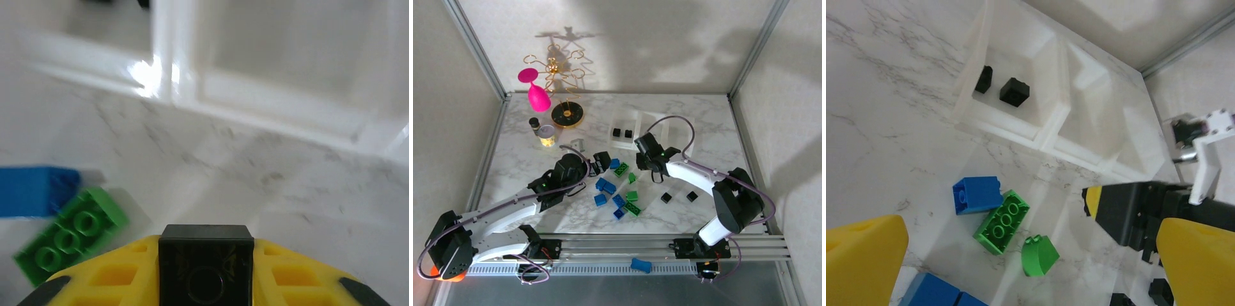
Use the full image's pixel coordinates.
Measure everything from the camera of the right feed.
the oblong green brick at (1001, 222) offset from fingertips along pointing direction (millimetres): 124
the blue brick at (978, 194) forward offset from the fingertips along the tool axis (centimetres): 12.6
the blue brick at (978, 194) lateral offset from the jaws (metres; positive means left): 0.054
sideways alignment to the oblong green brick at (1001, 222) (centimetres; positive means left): 3.2
